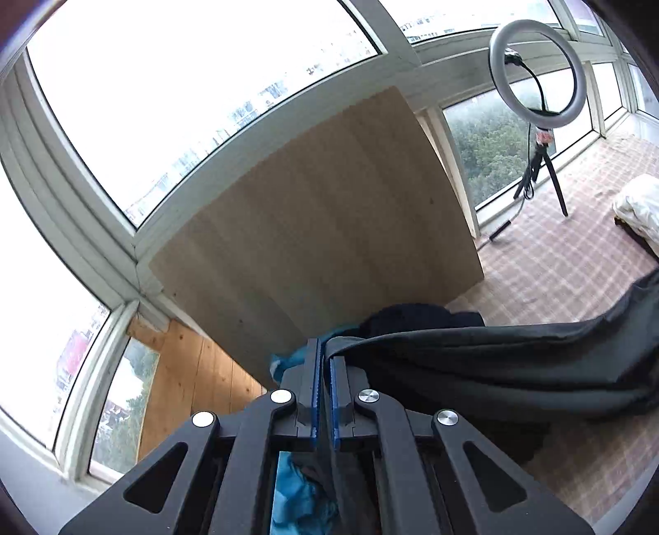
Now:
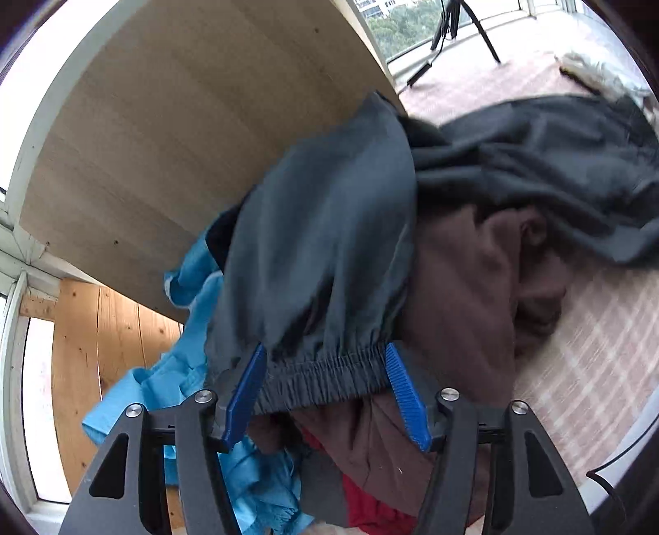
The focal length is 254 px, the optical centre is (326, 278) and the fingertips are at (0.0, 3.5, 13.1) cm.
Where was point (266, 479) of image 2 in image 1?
[314, 514]
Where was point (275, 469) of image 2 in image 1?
[321, 510]
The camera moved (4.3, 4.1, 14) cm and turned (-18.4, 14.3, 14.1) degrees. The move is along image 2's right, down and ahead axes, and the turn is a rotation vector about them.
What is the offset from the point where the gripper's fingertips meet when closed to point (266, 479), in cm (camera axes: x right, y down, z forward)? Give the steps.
In image 1: (314, 514)
Lens distortion: too large to triangulate
Depth by eye ≈ 20.0 cm
Right of the camera ≈ -6.3 cm
Down from the camera ≈ 21.2 cm
Offset = (right, down, depth) − fingertips = (-6.3, 21.2, 20.0) − (0.0, 3.5, 13.1) = (-6.3, 17.7, 6.9) cm
Is that point where the fingertips would close? no
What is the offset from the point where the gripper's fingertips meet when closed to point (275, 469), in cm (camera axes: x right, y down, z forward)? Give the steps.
In image 1: (321, 510)
Lens distortion: too large to triangulate
Depth by eye ≈ 21.2 cm
Right of the camera ≈ -5.5 cm
Down from the camera ≈ 20.5 cm
Offset = (right, down, depth) − fingertips = (-5.5, 20.5, 21.2) − (0.0, 3.5, 13.1) = (-5.5, 17.0, 8.1) cm
Is that point where the fingertips would close? no
